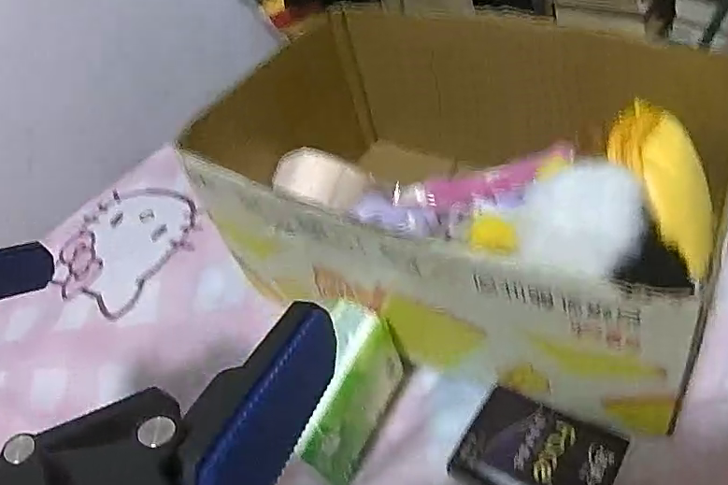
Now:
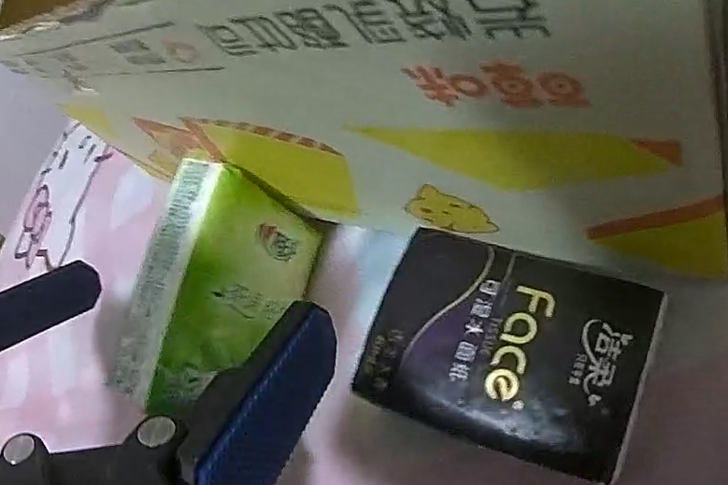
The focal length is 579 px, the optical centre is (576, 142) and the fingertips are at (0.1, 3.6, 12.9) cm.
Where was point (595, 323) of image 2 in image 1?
[595, 448]
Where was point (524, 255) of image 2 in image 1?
[555, 410]
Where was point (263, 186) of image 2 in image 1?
[393, 334]
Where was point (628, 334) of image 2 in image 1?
[612, 456]
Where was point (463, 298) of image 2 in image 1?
[521, 425]
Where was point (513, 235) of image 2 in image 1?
[558, 397]
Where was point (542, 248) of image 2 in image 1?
[569, 407]
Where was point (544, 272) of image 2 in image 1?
[567, 420]
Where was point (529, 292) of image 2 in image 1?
[563, 426]
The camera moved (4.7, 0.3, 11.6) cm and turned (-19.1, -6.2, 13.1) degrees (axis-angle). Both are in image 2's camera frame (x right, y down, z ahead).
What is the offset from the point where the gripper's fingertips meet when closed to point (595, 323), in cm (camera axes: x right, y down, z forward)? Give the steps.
In image 1: (595, 448)
Lens distortion: too large to triangulate
Depth by eye: about 12.0 cm
Right of the camera = (x - centre x) * depth / focal length = (595 - 576) * 12.0 / 579 = 0.4 cm
Down from the camera = (y - centre y) * depth / focal length = (323 - 142) * 12.0 / 579 = 3.8 cm
From the fingertips = (right, down, depth) - fingertips = (0.4, 3.8, 12.0) - (0.1, 3.6, 12.9) = (0.3, 0.2, -0.9) cm
Is that point where the fingertips would close? yes
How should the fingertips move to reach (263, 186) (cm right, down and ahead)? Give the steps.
In image 1: (393, 334)
Lens distortion: too large to triangulate
Depth by eye: about 15.1 cm
Right of the camera: about -9.2 cm
Down from the camera: about 1.3 cm
From the fingertips = (right, down, depth) - fingertips = (-9.2, 1.3, 15.1) - (0.1, 3.6, 12.9) = (-9.3, -2.3, 2.2) cm
Is that point where the fingertips would close? no
